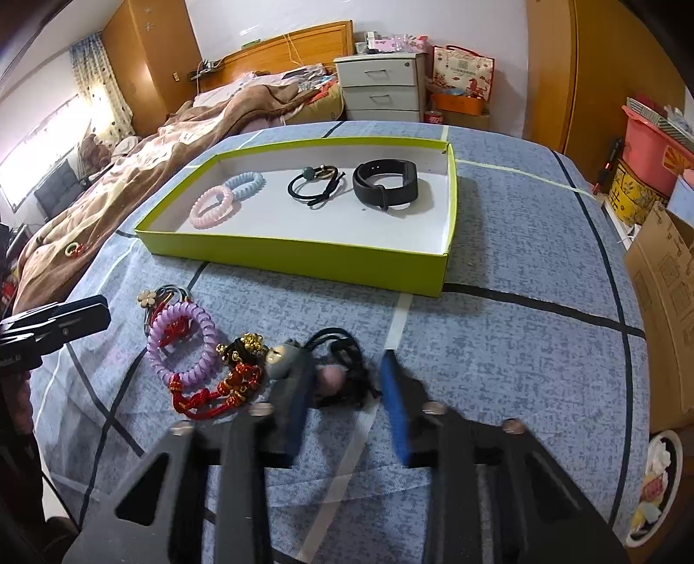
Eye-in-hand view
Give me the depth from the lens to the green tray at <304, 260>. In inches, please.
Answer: 6 in.
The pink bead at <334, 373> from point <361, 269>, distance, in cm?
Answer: 6 cm.
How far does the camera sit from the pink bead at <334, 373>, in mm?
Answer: 114 mm.
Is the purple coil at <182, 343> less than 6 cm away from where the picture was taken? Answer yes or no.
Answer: No.
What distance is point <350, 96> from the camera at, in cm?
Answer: 108 cm.
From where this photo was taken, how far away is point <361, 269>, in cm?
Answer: 14 cm.
